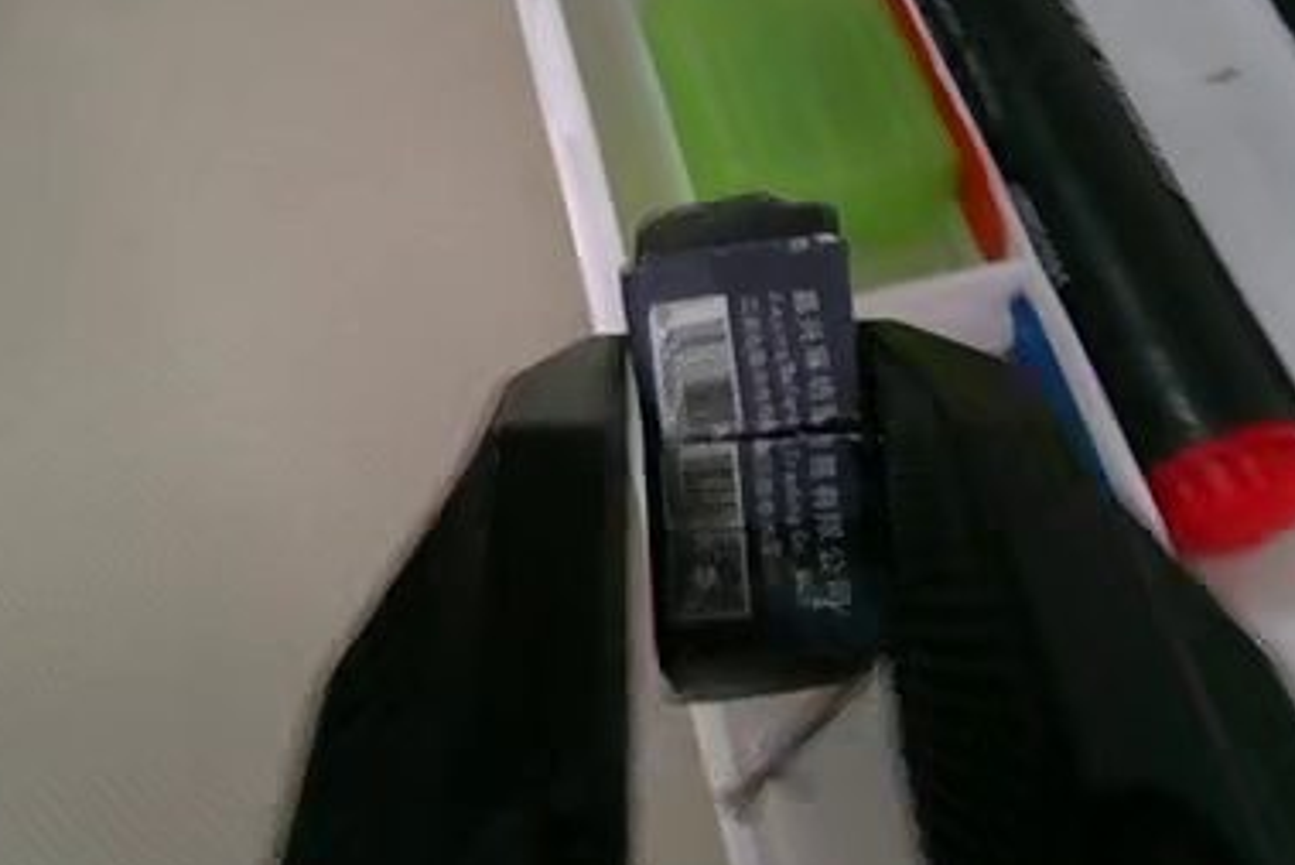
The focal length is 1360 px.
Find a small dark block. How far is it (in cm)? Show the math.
Pixel: (756, 483)
Opposite edges: (731, 199), (780, 692)
Size in the image = sqrt((780 - 731)**2 + (692 - 199)**2) = 495 px
Real size ~ 3.4 cm
Depth = focal length * real size / size in the image = 1360 * 3.4 / 495 = 9.3 cm
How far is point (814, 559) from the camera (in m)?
0.087
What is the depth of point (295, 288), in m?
0.165
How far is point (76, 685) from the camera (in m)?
0.140
